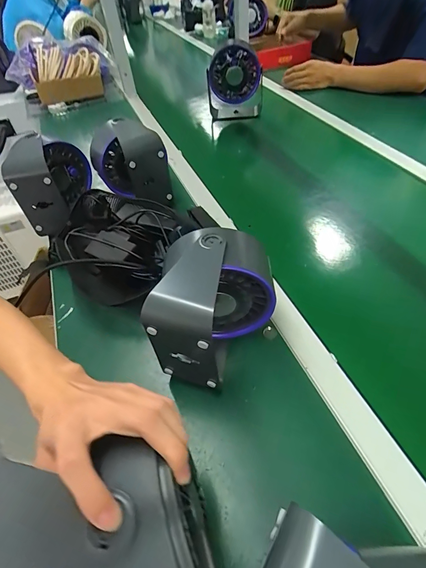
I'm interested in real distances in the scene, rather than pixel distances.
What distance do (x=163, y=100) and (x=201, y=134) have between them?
56.8 centimetres

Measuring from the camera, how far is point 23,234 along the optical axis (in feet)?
4.155

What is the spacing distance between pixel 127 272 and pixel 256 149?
0.607 meters

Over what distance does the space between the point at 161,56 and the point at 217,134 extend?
1.593 m

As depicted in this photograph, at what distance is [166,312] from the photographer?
0.319m

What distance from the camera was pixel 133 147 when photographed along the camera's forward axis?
2.167 feet

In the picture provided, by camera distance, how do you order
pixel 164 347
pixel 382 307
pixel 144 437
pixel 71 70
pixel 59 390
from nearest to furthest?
pixel 144 437, pixel 59 390, pixel 164 347, pixel 382 307, pixel 71 70

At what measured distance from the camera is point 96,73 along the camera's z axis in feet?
3.413

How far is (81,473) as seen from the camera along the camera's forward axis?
180 millimetres

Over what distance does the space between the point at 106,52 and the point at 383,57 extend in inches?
43.92

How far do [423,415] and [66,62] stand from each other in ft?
4.287

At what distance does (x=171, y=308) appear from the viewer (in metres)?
0.319

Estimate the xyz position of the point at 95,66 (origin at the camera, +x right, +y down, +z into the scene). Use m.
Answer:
(-0.377, -0.696, 1.037)

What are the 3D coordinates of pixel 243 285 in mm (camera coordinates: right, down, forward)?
(36, 1, 382)

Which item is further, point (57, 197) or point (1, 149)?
point (1, 149)

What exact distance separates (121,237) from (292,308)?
279mm

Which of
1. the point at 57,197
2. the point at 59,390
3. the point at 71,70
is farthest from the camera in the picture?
the point at 71,70

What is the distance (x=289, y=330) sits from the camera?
0.448 meters

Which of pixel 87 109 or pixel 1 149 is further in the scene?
pixel 1 149

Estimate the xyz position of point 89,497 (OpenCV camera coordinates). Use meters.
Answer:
(-0.068, 0.117, 0.178)

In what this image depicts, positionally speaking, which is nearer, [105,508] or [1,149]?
[105,508]

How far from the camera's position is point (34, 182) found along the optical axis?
54.4 centimetres

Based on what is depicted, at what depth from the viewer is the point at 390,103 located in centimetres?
97.6
